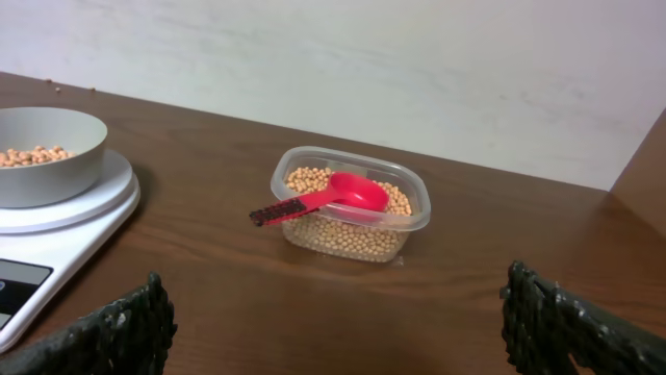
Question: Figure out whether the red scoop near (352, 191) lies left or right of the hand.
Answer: right

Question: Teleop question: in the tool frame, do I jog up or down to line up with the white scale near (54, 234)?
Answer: down

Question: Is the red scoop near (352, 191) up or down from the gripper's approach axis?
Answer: down

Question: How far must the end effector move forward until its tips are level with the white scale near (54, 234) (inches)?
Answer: 6.3 in

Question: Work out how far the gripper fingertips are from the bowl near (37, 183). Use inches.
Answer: 11.0 in

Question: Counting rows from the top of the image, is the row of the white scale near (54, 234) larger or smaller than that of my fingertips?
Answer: smaller

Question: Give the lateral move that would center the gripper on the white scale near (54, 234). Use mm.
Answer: left: 227 mm

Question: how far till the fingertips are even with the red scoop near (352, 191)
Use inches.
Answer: 9.7 in

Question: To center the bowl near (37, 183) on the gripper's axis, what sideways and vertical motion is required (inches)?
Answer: left: 8.9 in and down: 1.4 in

